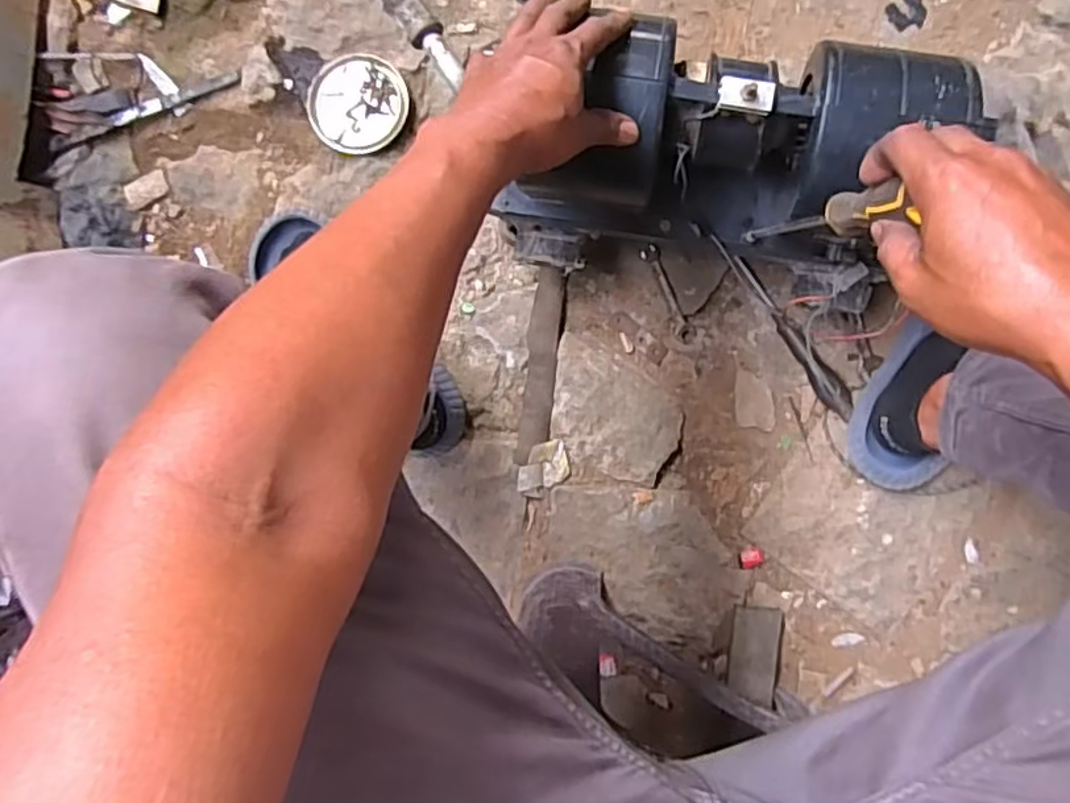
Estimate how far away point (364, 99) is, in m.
0.801
